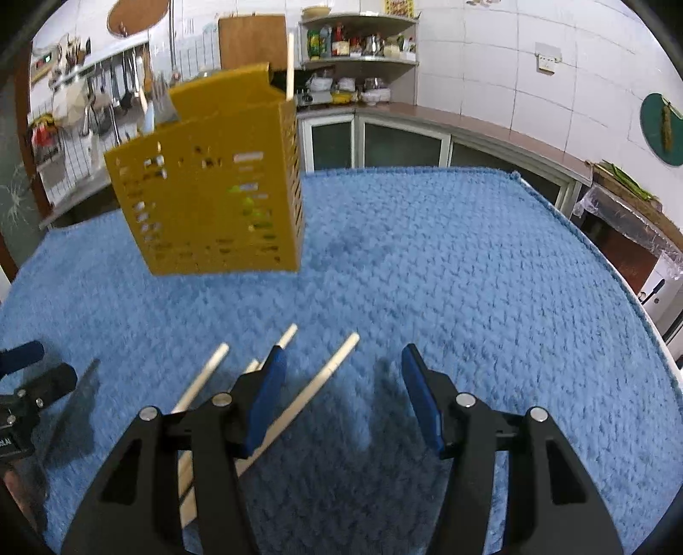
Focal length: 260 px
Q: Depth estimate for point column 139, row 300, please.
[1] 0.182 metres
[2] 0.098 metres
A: [1] 0.182 metres
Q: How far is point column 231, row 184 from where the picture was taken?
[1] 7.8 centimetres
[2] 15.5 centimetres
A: [2] 15.5 centimetres
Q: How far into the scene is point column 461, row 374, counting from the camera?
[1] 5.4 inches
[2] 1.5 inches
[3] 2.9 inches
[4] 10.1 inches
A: [1] 5.4 inches
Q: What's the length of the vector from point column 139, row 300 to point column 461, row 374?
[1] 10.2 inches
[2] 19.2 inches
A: [1] 10.2 inches
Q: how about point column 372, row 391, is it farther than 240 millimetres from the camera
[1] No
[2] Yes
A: [1] No
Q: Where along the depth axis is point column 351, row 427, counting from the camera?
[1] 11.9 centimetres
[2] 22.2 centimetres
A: [1] 11.9 centimetres
